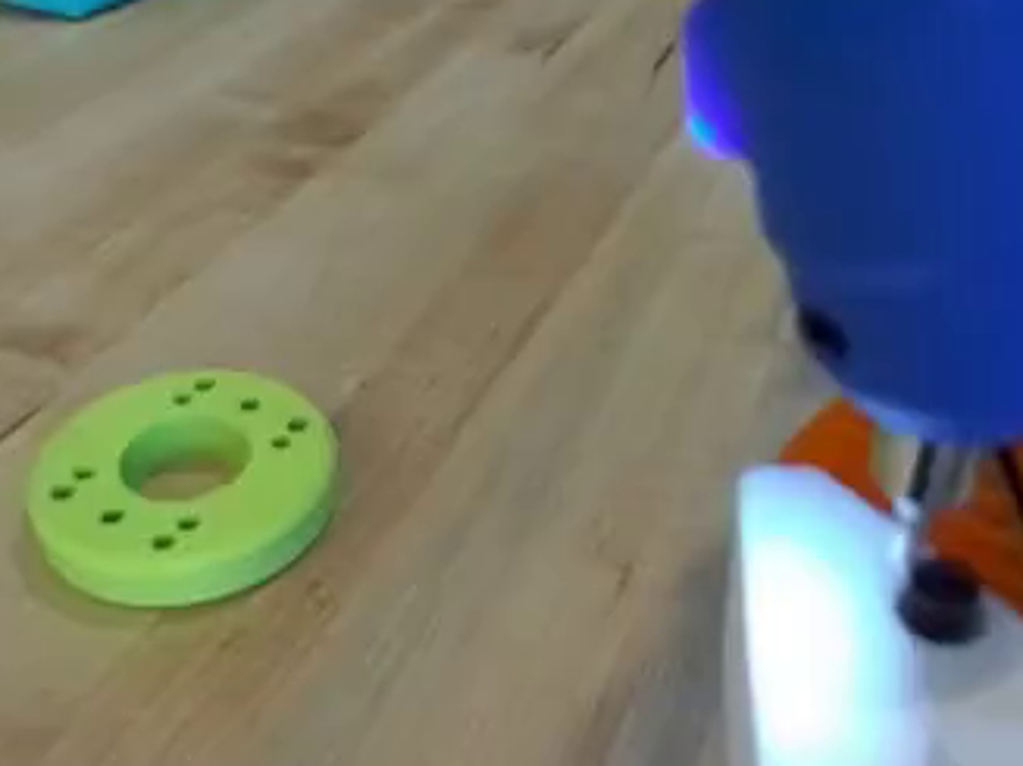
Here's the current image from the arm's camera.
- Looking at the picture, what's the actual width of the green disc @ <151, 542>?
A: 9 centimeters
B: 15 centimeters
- A
